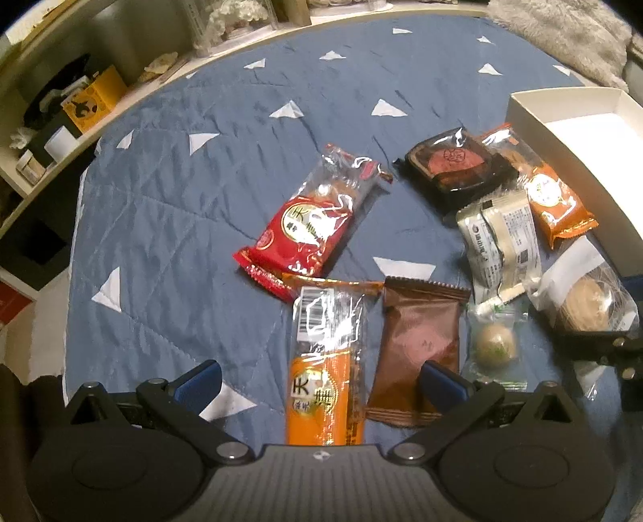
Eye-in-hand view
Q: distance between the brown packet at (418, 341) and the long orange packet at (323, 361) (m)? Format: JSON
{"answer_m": 0.057}
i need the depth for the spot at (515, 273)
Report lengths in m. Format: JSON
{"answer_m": 0.171}
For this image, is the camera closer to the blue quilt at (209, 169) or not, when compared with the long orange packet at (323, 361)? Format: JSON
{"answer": false}
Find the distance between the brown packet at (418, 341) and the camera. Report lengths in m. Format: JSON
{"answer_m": 0.165}
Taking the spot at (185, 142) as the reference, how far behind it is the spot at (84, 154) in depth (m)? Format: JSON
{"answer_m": 0.145}
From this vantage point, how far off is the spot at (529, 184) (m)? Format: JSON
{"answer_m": 0.191}
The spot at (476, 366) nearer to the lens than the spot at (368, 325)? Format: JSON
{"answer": true}
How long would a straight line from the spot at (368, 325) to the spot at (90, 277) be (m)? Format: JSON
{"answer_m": 0.258}
